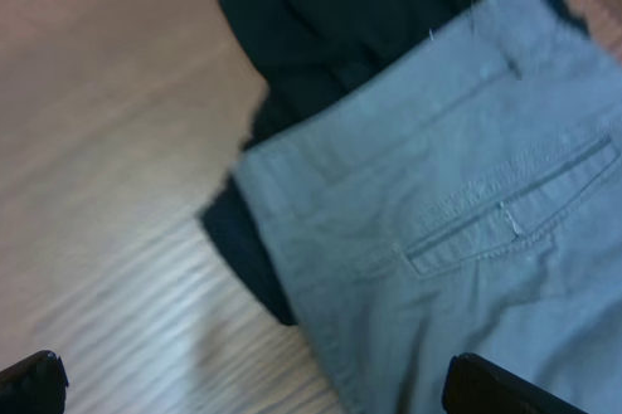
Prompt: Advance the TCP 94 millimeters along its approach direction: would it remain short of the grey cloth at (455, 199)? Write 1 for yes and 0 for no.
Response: 1

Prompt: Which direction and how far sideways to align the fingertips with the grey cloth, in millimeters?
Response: Right 117 millimeters

